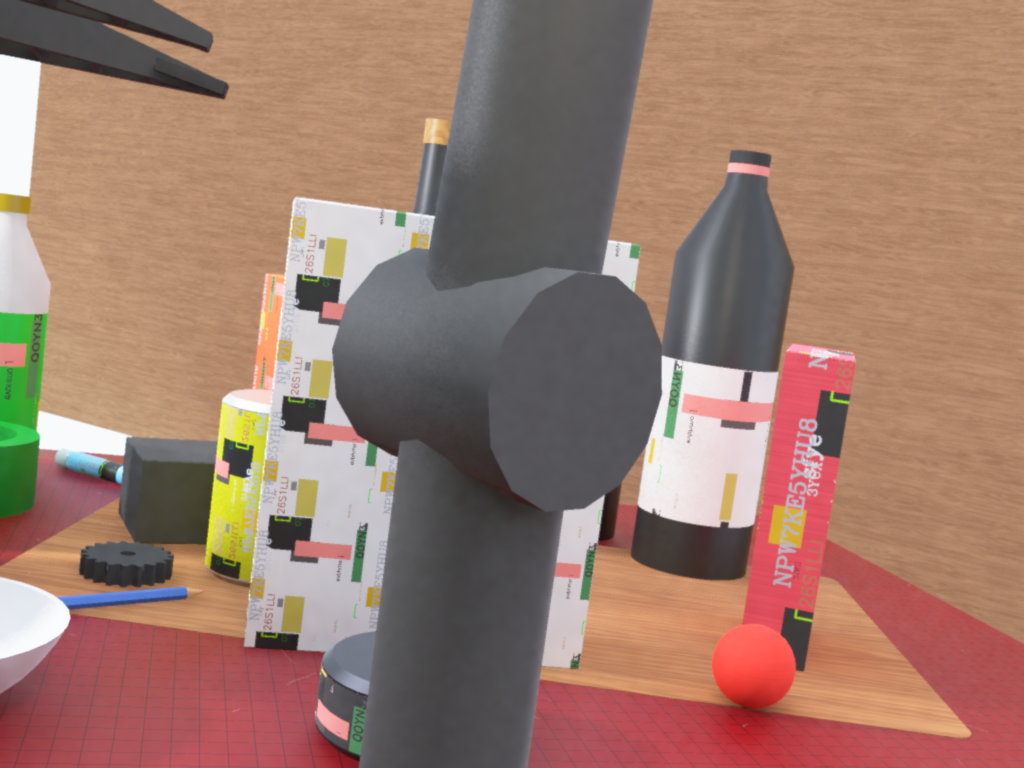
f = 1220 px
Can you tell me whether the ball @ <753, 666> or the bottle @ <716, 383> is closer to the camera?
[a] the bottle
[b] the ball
[b]
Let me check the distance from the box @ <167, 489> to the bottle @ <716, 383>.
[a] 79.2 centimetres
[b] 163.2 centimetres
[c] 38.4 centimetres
[c]
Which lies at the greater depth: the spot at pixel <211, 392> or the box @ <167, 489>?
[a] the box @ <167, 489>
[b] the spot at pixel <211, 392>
[b]
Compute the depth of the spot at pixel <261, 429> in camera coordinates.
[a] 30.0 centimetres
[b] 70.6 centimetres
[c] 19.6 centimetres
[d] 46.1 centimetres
[b]
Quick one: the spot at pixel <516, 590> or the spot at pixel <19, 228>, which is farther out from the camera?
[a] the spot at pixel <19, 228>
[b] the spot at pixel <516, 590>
[a]
